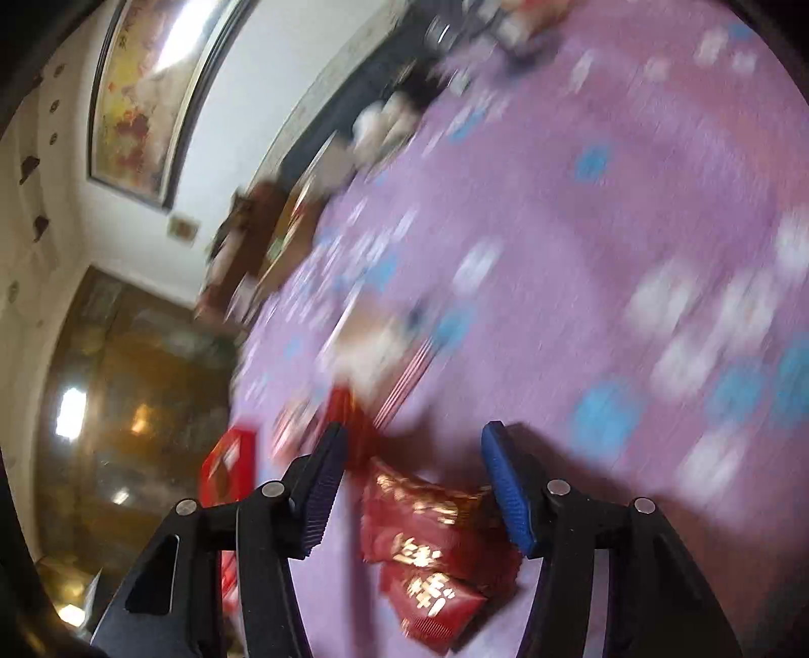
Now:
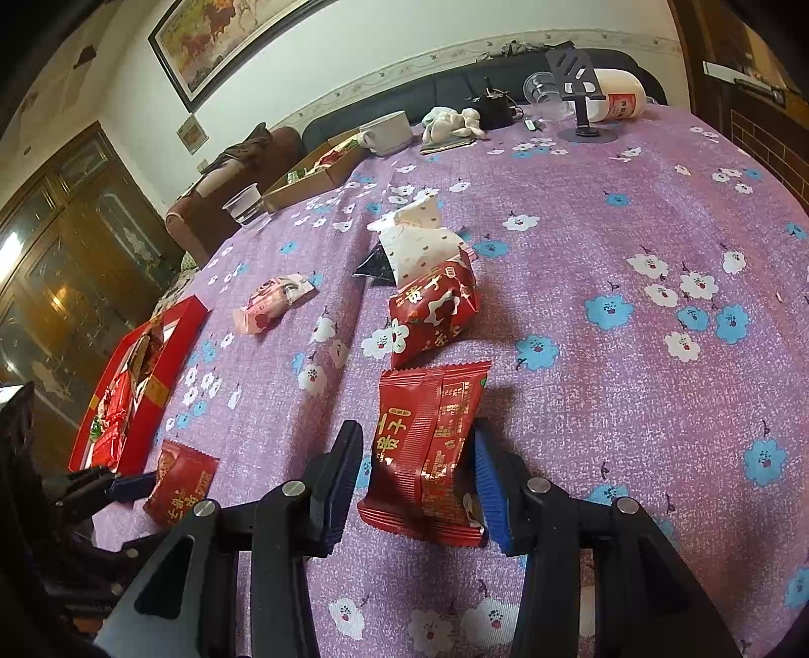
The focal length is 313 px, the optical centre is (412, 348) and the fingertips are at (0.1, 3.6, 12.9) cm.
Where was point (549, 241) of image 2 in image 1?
[515, 294]
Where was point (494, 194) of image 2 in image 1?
[443, 219]
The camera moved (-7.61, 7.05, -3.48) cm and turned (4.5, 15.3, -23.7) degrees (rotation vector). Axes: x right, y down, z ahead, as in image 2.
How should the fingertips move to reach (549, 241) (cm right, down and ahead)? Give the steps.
In image 1: (515, 294)
Lens distortion: too large to triangulate
Estimated depth ≈ 18.3 cm
Right of the camera ≈ 9.0 cm
Down from the camera ≈ -7.1 cm
From the fingertips = (right, down, depth) − fingertips = (9.0, -7.1, 18.3) − (0.1, 3.6, 12.9) = (8.9, -10.7, 5.4) cm
Is that point where the fingertips would close? no
